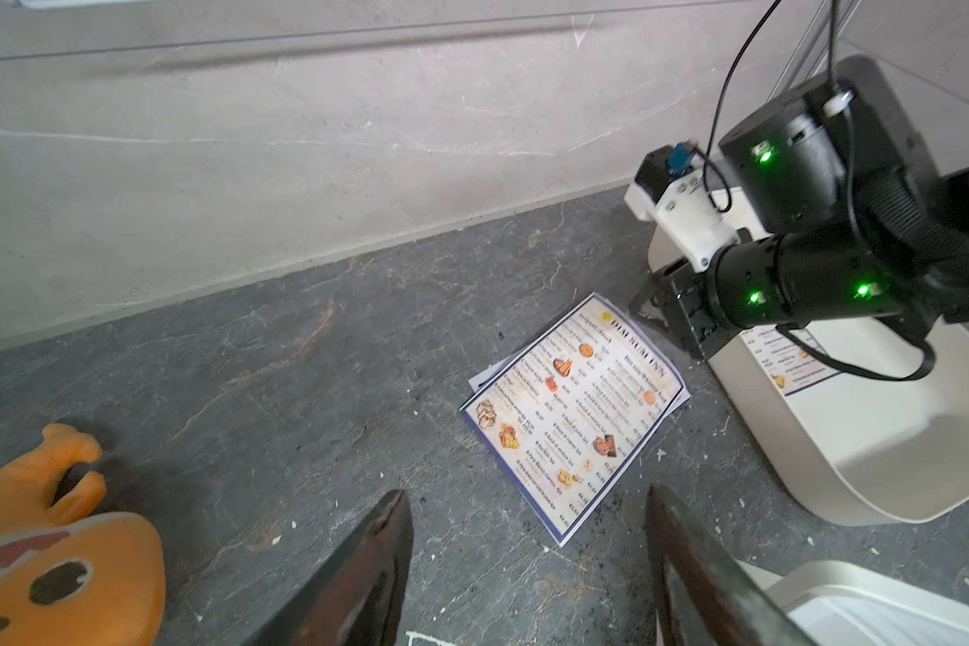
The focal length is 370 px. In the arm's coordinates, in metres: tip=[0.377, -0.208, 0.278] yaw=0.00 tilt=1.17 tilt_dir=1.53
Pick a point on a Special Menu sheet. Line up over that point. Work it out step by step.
Special Menu sheet: at (571, 409)
Spot straight below the gripper: (497, 594)
Gap right in the image: about 0.069 m
Gap up in the image: about 0.144 m
Image right, in the arm's axes = (cos(yaw), sin(yaw)) = (cos(0.00), sin(0.00)) = (1.000, 0.000)
Image up, in the arm's axes = (-sin(yaw), cos(yaw)) = (0.000, 1.000)
Move = gap right * image right + gap up * image up = 0.069 * (1.000, 0.000) + 0.144 * (0.000, 1.000) = (0.069, 0.144) m
New position = tip + move = (0.377, -0.208) + (0.069, 0.144) = (0.446, -0.064) m
Distance to move = sqrt(0.069^2 + 0.144^2) = 0.160 m
Lined up to begin with (within 0.02 m)? 0.160 >= 0.02, so no
